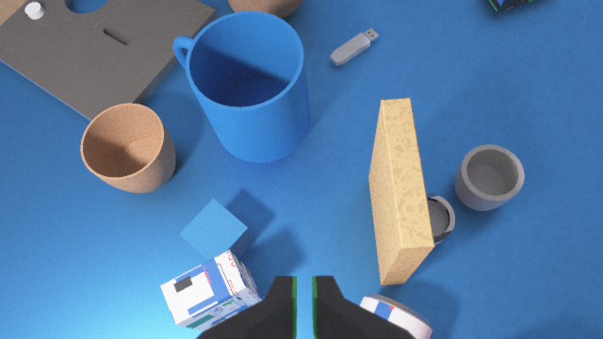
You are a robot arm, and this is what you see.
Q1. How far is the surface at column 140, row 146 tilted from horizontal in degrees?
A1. 0

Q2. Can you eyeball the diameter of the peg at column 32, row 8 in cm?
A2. 1.7

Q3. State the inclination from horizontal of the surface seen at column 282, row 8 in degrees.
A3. 86

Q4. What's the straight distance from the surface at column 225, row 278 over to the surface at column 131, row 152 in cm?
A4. 18.4

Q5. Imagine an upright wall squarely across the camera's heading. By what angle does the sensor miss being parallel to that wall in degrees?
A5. 67

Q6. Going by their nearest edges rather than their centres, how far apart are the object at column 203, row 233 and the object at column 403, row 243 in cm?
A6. 10.1

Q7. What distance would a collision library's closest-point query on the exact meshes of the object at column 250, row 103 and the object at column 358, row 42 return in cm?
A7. 4.4

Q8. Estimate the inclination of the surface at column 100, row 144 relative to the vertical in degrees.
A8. 5

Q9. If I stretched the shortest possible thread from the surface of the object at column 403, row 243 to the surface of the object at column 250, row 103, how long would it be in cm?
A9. 6.9

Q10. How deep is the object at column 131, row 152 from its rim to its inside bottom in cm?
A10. 5.0

